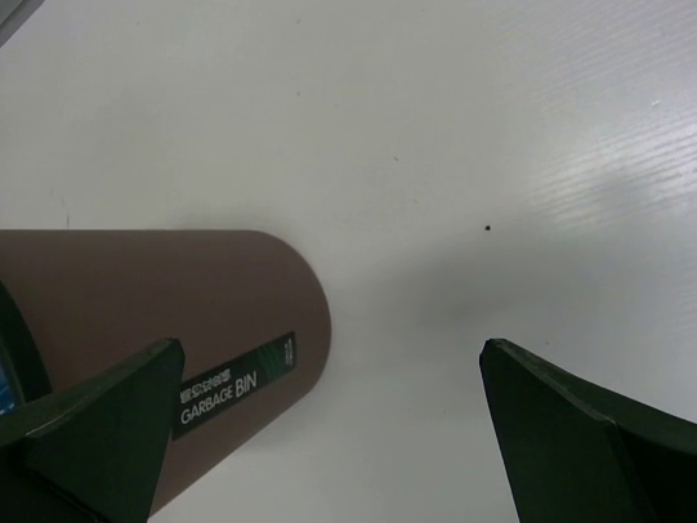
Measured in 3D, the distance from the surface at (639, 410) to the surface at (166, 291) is 217 mm.
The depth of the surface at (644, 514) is 71 mm.
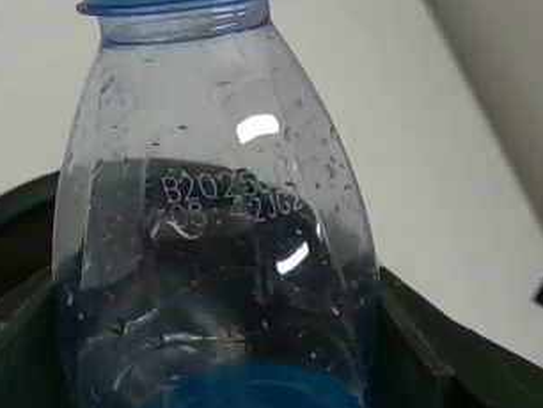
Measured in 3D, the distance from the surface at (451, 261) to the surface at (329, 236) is 524 mm.
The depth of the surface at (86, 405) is 113 mm.
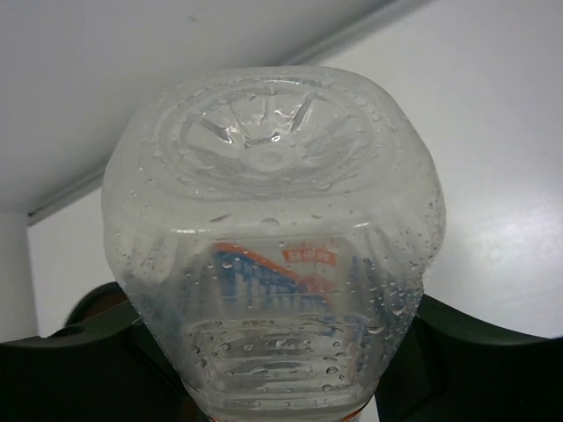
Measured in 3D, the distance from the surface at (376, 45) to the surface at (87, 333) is 518 mm.
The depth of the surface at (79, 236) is 724 mm.
